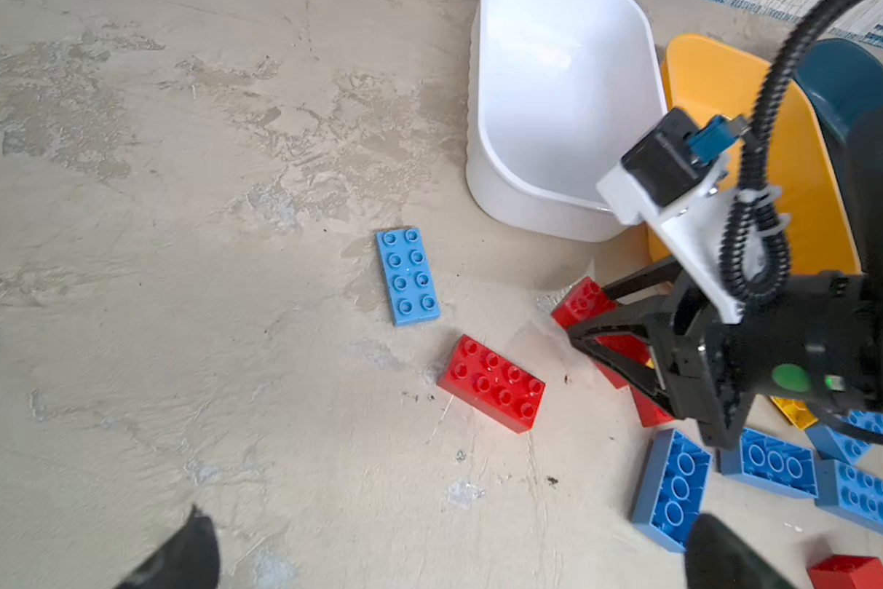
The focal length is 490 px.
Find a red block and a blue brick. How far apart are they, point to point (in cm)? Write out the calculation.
Red block: at (486, 381), depth ≈ 31.0 cm
Blue brick: at (680, 463), depth ≈ 33.2 cm
Offset in the image plane ≈ 14.6 cm
Depth offset = 33.2 - 31.0 = 2.2 cm
Distance = sqrt(offset in the image plane^2 + depth offset^2) = sqrt(14.6^2 + 2.2^2) = 14.8 cm
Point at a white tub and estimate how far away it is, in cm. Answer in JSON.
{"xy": [563, 60], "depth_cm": 48.8}
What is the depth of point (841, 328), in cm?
20.4
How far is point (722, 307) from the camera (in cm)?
22.5
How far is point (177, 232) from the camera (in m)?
0.314
